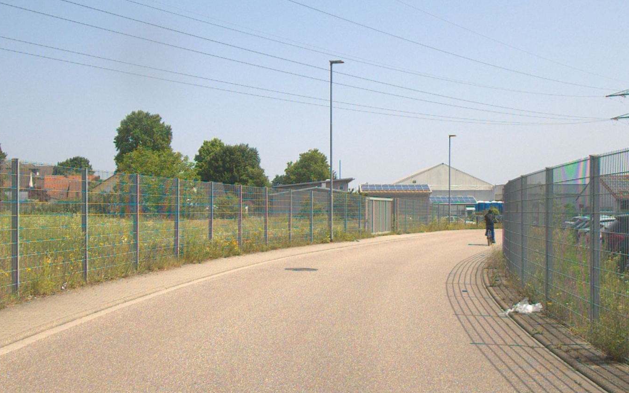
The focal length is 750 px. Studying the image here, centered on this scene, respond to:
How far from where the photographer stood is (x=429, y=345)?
853 cm

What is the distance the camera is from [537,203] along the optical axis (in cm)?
1251

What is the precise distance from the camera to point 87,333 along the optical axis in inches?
346

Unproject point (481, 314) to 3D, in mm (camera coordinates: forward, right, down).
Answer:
(11224, 2461, 1665)

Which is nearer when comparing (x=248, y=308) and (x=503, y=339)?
(x=503, y=339)

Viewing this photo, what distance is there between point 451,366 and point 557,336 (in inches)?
92.9

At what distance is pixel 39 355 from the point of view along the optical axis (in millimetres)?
7413

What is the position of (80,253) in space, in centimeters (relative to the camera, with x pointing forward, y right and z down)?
(1278, -405, 94)

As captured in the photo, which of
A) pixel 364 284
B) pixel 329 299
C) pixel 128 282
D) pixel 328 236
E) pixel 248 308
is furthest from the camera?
pixel 328 236

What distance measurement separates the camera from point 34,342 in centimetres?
815

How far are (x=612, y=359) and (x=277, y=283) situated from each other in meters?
7.98

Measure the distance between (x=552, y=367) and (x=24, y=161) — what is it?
816cm

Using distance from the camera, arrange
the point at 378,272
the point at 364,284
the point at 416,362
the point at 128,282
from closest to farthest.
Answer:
the point at 416,362, the point at 128,282, the point at 364,284, the point at 378,272

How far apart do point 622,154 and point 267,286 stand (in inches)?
309

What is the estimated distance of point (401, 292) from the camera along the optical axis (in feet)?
45.9

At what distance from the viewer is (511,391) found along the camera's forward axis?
649 centimetres

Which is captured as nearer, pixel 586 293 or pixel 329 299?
pixel 586 293

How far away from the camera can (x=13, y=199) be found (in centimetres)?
1120

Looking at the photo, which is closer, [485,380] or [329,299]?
[485,380]

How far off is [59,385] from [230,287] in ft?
26.3

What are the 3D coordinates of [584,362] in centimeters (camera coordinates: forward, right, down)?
(776, 273, 161)

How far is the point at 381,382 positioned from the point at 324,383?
0.50 metres

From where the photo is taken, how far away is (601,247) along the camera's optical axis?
8.75 meters
